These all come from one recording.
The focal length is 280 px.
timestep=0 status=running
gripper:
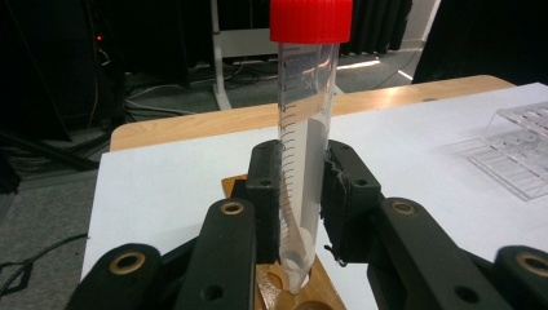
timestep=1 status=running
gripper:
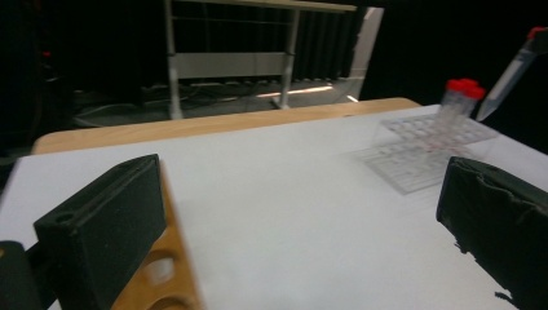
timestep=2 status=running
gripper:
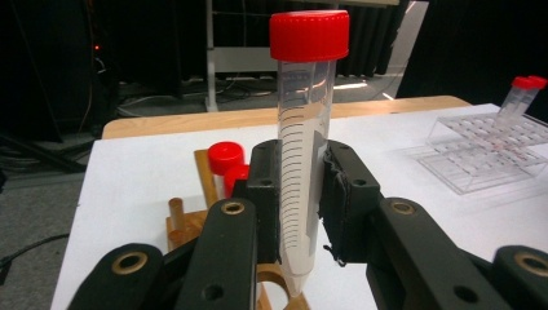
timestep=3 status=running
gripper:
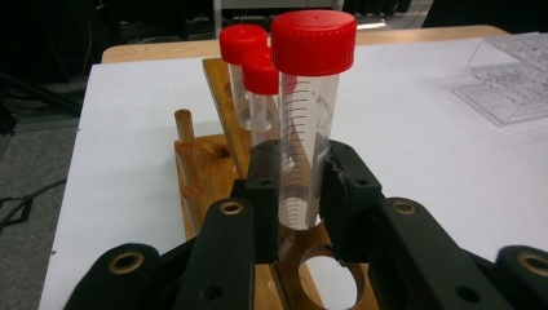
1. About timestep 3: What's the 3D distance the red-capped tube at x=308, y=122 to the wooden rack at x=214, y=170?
154mm
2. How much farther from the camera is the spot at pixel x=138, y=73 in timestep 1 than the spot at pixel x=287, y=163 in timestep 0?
1410mm
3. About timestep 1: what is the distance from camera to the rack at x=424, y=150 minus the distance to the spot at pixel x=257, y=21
-1659mm
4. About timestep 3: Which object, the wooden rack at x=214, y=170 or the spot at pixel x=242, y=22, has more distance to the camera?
The spot at pixel x=242, y=22
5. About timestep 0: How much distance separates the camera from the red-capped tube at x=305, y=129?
78mm
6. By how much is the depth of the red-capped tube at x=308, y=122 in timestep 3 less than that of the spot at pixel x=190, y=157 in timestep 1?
307mm
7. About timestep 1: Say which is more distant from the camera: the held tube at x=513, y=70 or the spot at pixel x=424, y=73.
The spot at pixel x=424, y=73
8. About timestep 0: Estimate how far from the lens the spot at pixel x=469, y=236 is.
265mm
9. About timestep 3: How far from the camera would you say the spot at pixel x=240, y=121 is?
145mm
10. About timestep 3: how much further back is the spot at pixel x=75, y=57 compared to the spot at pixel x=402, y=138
887mm
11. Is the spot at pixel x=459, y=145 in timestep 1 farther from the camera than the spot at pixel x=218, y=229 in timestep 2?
Yep
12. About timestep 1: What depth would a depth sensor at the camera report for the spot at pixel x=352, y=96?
2442mm
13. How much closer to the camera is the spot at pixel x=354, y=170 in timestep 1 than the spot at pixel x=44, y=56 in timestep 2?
658mm
